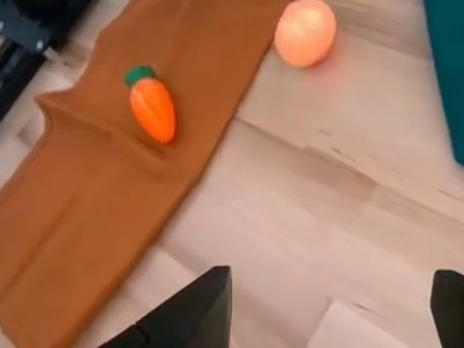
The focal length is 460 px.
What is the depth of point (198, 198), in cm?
41.5
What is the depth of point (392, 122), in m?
0.368
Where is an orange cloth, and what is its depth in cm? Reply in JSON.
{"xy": [84, 205], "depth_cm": 46.2}
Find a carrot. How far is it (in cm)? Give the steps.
Position in the image: (150, 95)
Edges: (132, 111), (169, 98)
Size in pixels = √((169 - 132)² + (111 - 98)²) = 39 px
Physical size ≈ 3.8 cm
Depth = focal length × physical size / size in pixels = 460 × 3.8 / 39 = 44.8 cm
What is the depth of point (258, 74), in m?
0.440
